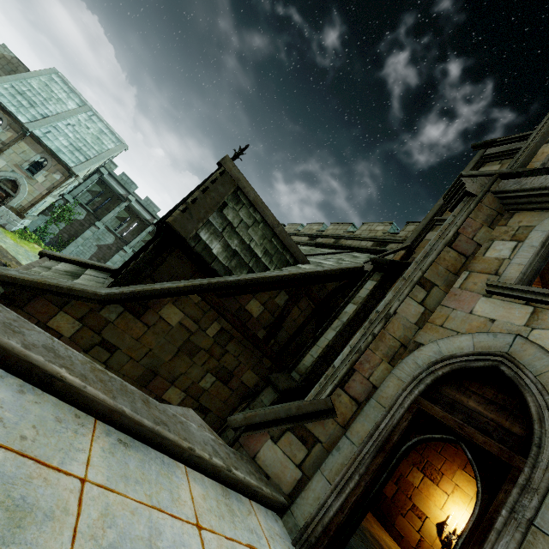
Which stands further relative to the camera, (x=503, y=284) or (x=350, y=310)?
(x=350, y=310)

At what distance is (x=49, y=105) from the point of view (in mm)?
25172

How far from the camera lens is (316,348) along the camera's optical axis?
826 cm

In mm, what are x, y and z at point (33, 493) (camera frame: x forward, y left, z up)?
(1852, 1623, -1478)

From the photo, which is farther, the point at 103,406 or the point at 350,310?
the point at 350,310

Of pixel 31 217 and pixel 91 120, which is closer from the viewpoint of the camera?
pixel 31 217

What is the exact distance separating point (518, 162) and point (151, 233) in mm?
33984

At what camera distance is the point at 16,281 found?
5.65 meters

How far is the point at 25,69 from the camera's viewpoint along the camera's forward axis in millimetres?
26203

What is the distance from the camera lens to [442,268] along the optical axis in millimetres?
5531

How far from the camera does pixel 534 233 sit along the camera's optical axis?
5047 millimetres

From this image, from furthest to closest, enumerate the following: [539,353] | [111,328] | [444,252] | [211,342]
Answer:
[211,342] → [111,328] → [444,252] → [539,353]

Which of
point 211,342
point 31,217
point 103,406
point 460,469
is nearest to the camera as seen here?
point 103,406

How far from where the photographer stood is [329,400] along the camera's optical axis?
4738 millimetres

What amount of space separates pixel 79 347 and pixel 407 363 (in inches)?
283

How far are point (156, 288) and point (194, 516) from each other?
5.07 meters

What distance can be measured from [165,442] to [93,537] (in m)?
1.34

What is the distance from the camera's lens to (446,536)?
8.10 m

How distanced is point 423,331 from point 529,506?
2620 millimetres

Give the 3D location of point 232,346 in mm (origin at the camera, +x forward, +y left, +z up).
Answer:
(8398, 1299, -2218)

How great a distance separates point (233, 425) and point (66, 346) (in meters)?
2.92

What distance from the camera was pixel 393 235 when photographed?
13805 mm

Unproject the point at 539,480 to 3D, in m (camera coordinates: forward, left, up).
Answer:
(2.96, -2.85, -2.22)
